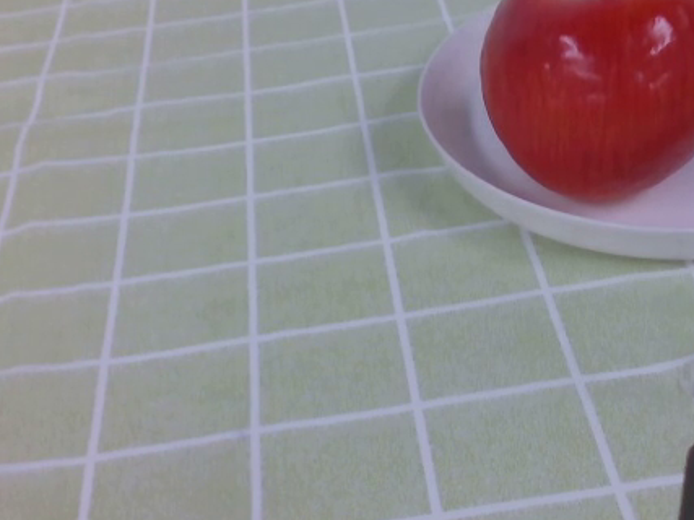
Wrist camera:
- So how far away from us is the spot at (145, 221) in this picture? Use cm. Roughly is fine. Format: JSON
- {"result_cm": 38}
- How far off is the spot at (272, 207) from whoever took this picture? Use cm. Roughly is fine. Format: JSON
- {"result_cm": 38}
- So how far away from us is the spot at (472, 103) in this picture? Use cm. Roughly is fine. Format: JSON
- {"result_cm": 41}
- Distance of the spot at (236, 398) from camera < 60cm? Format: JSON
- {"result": true}
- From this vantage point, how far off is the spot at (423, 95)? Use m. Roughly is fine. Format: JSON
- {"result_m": 0.39}
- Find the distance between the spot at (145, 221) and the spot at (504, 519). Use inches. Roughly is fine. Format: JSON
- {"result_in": 8}
